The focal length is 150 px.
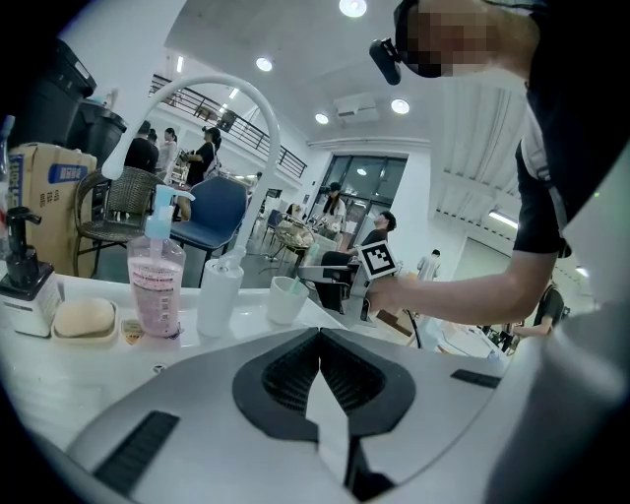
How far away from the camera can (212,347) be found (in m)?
0.17

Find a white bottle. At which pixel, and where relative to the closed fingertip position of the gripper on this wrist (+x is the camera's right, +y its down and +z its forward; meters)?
(218, 295), offset (-0.139, 0.005, 0.065)

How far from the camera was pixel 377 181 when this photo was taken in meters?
4.78

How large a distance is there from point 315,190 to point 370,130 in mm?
3187

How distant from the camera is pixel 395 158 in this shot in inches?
174.69

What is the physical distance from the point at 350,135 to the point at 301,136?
7.373ft

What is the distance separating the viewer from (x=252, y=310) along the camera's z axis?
27.9 centimetres

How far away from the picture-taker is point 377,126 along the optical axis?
4.07m

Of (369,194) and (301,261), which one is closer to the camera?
(301,261)

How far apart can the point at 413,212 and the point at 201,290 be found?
4736 mm

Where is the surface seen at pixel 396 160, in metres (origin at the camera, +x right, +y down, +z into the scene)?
(2.854, -3.248, 4.411)

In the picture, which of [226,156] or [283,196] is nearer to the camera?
[226,156]

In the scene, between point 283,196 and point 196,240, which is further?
point 283,196

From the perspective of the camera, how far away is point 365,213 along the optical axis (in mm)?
4962

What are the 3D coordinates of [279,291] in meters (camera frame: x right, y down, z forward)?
(-0.069, 0.075, 0.273)

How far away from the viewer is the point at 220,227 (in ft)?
3.16

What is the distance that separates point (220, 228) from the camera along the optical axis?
964 mm

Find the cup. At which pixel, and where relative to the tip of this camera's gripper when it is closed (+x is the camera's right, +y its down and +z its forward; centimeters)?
(286, 297), offset (-6.2, 3.3, 16.4)

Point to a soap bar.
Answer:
(84, 316)

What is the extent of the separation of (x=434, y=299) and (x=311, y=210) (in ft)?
20.56

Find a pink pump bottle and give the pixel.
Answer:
[156, 287]
